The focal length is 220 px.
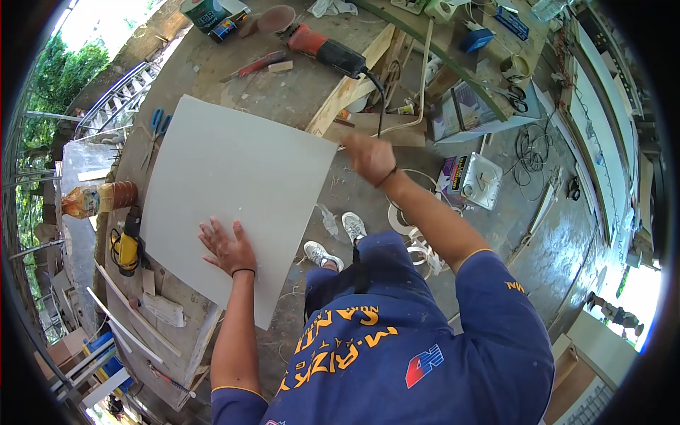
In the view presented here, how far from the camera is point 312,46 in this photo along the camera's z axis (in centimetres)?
37.5

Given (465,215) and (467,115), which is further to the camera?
(465,215)

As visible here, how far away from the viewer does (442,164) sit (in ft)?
4.033

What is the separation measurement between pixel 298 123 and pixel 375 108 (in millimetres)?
899

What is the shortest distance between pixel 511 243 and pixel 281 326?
188.0 cm

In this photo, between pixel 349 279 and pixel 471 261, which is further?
pixel 349 279

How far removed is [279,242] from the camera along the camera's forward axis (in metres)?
0.445

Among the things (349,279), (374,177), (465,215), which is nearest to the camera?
(374,177)

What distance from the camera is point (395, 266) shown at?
20.59 inches

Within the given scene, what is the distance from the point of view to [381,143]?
0.390 meters

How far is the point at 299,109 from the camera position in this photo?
0.447m

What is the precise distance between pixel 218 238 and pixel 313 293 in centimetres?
33.9

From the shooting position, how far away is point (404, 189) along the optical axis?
381 mm

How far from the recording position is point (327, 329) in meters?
0.280

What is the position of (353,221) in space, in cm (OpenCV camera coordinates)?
(11.3, 6.8, 124.7)

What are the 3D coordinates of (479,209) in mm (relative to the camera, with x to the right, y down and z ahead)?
(985, 1, 1245)

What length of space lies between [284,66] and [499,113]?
20.96 inches

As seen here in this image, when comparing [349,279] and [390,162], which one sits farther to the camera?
[349,279]

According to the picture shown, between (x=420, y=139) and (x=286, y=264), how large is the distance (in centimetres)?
113.5

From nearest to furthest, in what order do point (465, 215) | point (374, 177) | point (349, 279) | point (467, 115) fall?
point (374, 177), point (349, 279), point (467, 115), point (465, 215)

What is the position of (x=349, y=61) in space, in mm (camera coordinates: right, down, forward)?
(31, -307, 378)

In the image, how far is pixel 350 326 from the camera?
28.7 cm

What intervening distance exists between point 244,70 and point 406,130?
101.7 cm
